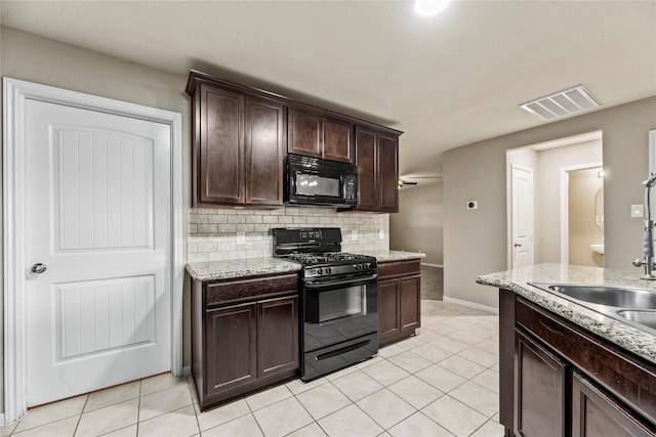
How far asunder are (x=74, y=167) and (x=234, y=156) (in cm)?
108

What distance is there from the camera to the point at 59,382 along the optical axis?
197cm

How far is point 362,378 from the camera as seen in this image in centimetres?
231

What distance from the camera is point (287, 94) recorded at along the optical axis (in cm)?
272

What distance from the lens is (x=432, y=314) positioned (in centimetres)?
393

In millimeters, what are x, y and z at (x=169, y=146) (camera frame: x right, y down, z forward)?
(-1296, -587, 2340)

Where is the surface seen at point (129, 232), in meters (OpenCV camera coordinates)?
(-1.53, 0.11, 2.20)

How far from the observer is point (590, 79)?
94.0 inches

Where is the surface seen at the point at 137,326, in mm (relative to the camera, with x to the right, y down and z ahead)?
(-1481, 846, 2227)

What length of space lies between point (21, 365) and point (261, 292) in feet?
5.09

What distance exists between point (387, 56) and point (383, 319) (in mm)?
2316

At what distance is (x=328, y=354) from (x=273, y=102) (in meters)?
2.19

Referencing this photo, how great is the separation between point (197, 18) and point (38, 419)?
105 inches

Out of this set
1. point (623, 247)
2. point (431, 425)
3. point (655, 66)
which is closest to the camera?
point (431, 425)

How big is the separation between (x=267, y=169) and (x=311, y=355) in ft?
5.16

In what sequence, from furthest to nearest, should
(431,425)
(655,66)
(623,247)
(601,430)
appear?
1. (623,247)
2. (655,66)
3. (431,425)
4. (601,430)

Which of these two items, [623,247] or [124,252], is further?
[623,247]

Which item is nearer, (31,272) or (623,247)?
(31,272)

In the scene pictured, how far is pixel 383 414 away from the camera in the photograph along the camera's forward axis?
1860mm

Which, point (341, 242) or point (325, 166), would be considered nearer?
point (325, 166)

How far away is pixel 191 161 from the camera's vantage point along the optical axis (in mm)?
2377

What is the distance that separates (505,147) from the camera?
3.91 meters

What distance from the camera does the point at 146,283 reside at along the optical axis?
226 cm
